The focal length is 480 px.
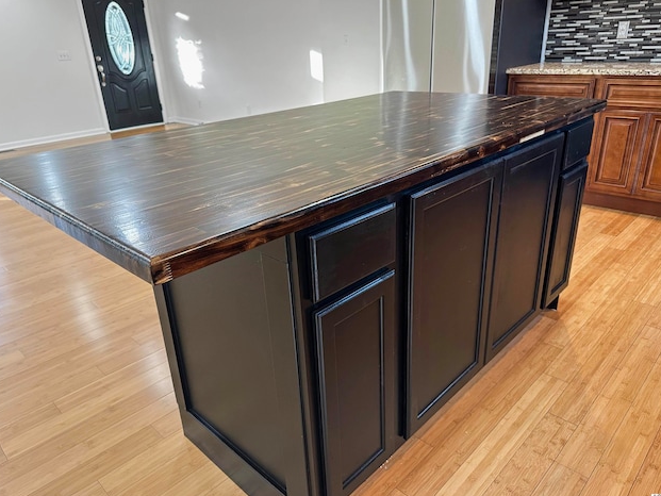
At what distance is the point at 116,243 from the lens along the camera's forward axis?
2.33 ft

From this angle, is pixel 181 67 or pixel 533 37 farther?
pixel 181 67

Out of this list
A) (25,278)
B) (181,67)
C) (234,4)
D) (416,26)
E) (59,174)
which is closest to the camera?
(59,174)

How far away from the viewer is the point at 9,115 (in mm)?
6050

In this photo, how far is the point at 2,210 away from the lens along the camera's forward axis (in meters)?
4.01

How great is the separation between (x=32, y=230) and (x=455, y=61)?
3337 mm

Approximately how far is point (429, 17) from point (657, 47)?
153 cm

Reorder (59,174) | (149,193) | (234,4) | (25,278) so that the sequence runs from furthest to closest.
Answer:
(234,4)
(25,278)
(59,174)
(149,193)

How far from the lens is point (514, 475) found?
4.43 ft

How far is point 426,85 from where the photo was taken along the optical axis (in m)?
3.66

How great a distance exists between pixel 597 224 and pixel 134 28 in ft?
21.9

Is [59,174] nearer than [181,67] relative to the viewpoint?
Yes

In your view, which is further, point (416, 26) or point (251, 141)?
point (416, 26)

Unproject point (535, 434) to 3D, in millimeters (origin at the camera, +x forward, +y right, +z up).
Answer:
(1492, 641, -583)

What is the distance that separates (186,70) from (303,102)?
2.61 meters

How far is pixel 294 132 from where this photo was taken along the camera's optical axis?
153 centimetres

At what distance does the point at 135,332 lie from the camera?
218cm

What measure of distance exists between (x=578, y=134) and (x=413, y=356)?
1098 millimetres

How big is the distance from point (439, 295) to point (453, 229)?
0.61 ft

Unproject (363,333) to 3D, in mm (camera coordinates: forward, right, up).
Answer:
(1075, 74, -193)

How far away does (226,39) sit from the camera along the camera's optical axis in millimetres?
6180

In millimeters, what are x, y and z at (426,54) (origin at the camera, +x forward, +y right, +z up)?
(3564, 711, 1435)

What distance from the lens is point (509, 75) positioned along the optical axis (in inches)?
134
